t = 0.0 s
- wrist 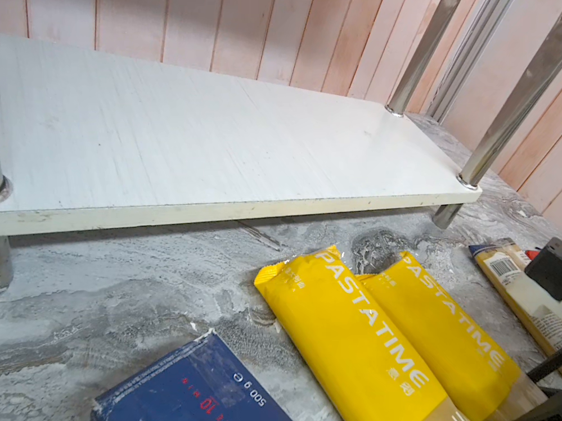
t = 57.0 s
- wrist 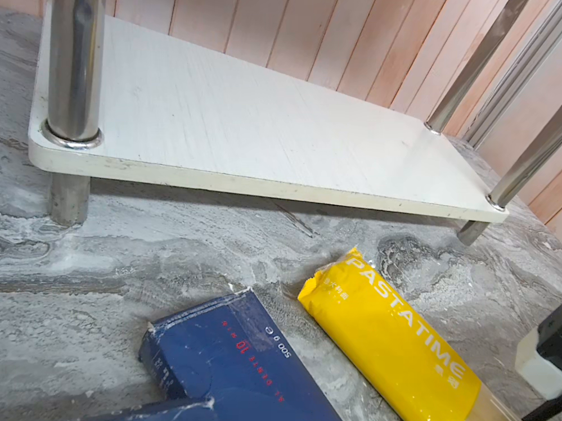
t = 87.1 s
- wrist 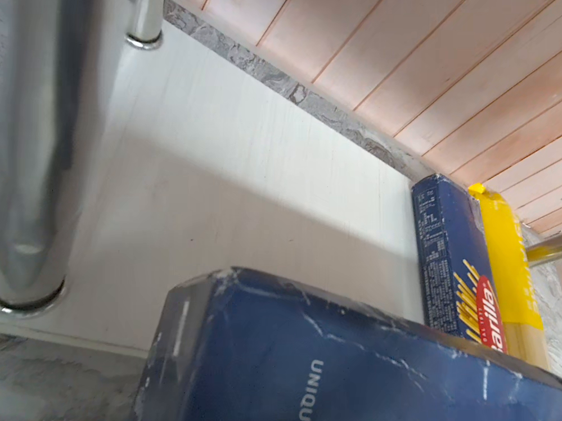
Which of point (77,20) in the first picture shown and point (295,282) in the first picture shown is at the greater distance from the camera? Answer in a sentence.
I'd go with point (77,20) in the first picture shown.
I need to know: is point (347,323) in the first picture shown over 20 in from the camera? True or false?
false
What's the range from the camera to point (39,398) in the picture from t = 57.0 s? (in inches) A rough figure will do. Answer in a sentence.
I'd estimate 8 in.
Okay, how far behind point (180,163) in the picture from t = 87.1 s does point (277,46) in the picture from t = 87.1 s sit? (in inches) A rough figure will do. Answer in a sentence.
The gap is 8 in.
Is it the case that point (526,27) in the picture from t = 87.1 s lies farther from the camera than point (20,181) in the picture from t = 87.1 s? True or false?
true
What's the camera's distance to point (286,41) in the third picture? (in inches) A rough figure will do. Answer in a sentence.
It's about 18 in away.
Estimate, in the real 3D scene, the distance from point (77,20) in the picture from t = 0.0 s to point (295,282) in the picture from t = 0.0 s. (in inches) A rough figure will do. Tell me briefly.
About 16 in, straight-line.
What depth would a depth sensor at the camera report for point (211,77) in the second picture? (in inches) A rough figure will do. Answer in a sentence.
The camera is 15 in from point (211,77) in the second picture.
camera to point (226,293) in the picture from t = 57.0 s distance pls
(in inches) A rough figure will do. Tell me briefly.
Roughly 12 in from the viewpoint.
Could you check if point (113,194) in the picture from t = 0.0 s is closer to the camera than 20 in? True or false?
true
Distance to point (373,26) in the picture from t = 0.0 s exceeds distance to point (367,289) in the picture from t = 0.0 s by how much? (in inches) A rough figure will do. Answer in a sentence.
Point (373,26) in the picture from t = 0.0 s sits 15 in further back.
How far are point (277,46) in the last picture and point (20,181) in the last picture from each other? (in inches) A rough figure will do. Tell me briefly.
Straight line: 16 in.
